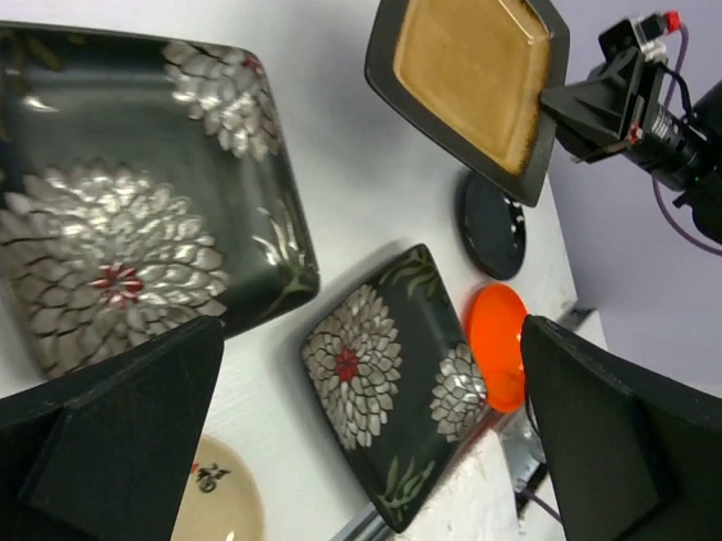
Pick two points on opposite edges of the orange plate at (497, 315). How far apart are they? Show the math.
Real size ≈ 14.4 cm
Opposite edges: (494, 408), (498, 284)
Size in the image = √((498 - 494)² + (408 - 284)²) = 124 px
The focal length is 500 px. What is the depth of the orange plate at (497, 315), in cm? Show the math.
Distance from the camera = focal length × real size / size in the image = 500 × 14.4 / 124 = 58.1 cm
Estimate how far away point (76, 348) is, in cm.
24.9
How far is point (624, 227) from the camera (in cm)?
79.5
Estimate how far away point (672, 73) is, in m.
0.455
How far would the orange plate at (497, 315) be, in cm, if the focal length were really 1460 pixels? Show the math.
Distance from the camera = focal length × real size / size in the image = 1460 × 14.4 / 124 = 169.5 cm
